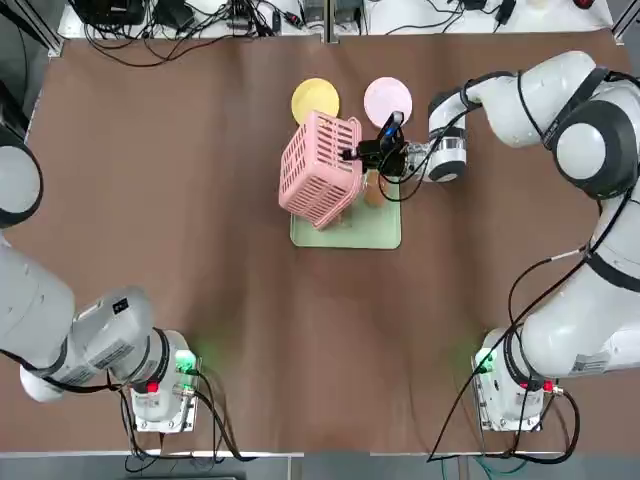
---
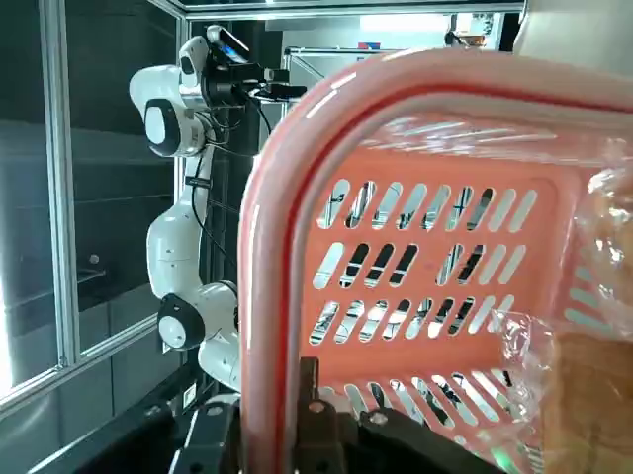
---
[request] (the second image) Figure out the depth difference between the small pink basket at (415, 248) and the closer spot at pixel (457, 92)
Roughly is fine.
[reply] 16 cm
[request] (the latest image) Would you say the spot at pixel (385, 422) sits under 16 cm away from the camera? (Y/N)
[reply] Y
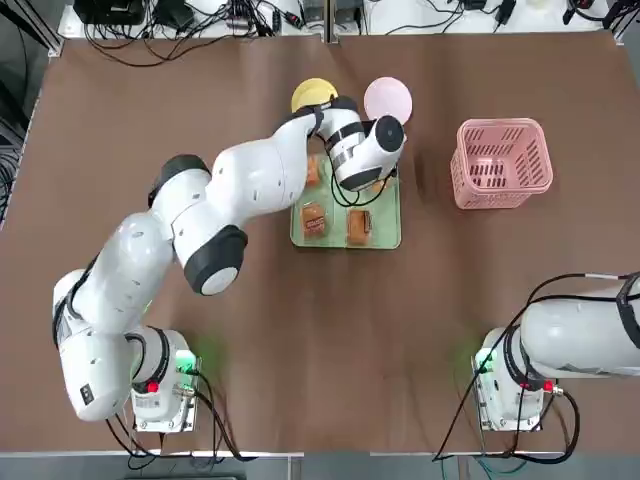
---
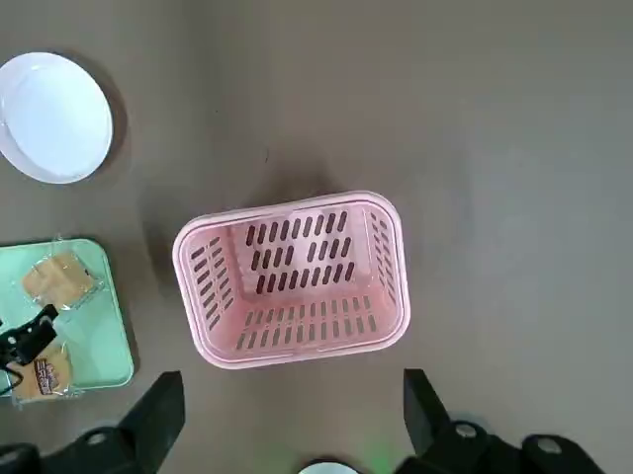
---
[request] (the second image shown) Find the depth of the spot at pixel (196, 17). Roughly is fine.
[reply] 124 cm
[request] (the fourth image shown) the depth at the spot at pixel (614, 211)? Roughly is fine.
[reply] 58 cm
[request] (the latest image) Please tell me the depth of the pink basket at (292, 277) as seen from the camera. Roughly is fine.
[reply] 62 cm
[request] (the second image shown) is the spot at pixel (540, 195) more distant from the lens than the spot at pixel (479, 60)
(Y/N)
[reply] Y
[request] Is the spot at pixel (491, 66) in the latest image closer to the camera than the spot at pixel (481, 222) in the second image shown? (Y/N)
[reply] N
